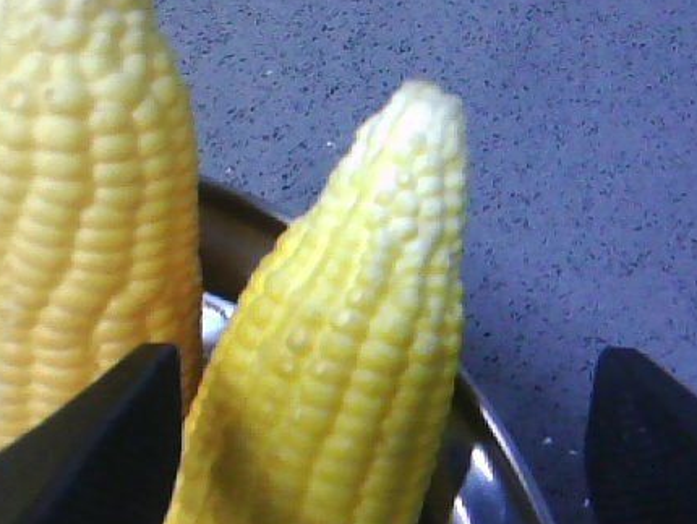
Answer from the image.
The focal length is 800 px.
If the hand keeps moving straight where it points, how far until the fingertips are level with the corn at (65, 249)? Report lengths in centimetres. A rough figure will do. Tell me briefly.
Estimated 2cm.
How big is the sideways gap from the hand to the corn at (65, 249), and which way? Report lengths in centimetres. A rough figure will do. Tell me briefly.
Best guess: 6cm left.
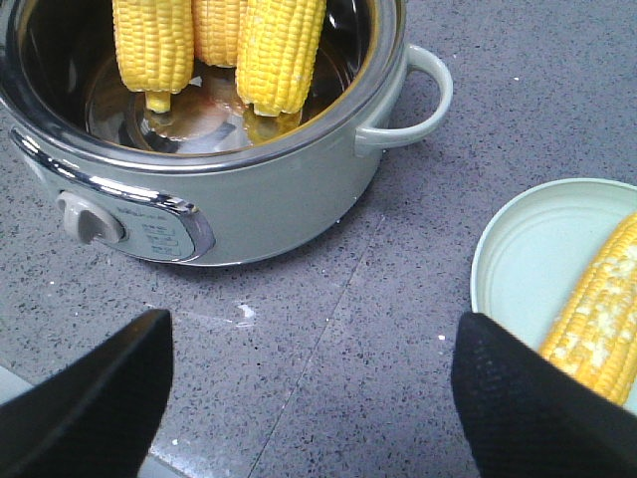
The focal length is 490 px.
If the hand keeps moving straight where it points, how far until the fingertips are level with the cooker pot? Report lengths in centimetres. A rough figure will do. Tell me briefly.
Estimated 15cm.
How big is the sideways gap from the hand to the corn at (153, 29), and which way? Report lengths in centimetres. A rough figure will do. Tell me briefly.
Best guess: 10cm left.
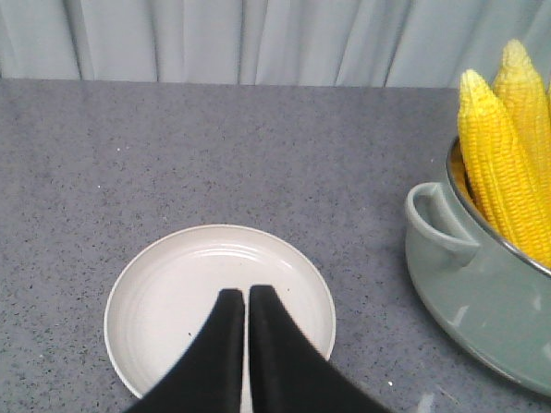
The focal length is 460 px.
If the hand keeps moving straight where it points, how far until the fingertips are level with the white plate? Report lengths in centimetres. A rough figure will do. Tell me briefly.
Estimated 26cm.
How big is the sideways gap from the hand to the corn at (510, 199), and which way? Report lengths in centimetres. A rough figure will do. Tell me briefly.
Best guess: 22cm right.
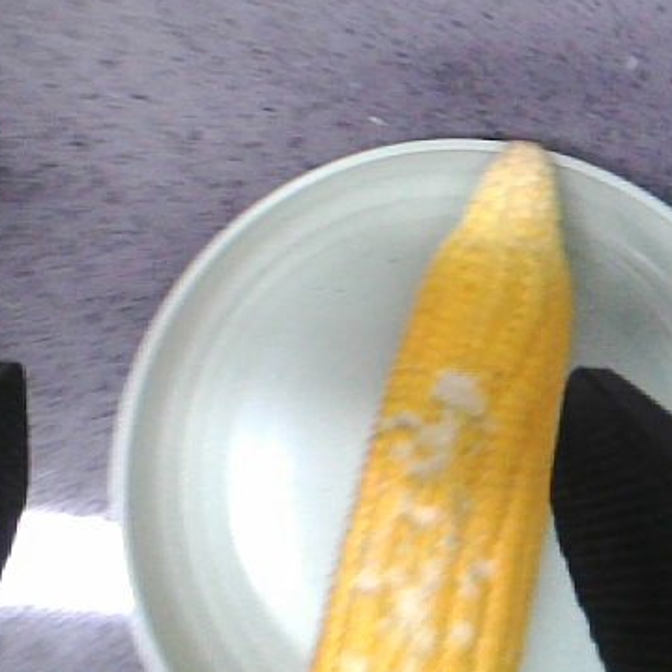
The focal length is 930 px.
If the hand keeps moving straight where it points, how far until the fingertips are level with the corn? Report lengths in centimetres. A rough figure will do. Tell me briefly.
Estimated 8cm.
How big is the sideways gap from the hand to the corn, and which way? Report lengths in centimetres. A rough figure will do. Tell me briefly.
Best guess: 3cm right.
